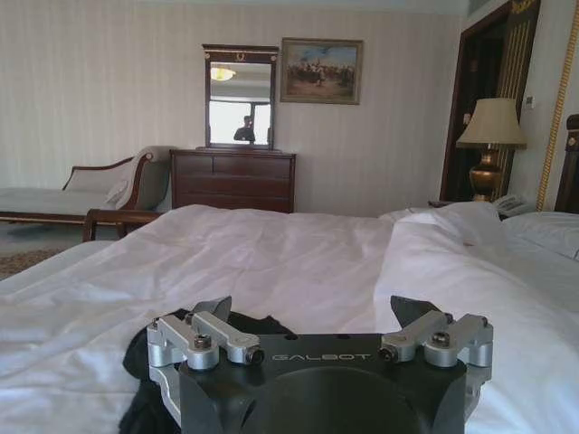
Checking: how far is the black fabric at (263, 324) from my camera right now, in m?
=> 0.69 m.
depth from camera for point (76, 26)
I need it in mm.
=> It's roughly 3420 mm from the lens.
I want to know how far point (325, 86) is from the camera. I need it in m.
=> Its depth is about 3.52 m.
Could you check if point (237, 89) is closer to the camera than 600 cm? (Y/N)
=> Y
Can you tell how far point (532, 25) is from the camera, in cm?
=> I'd estimate 235 cm.
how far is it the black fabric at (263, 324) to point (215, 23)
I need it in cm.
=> Somewhere around 350 cm.
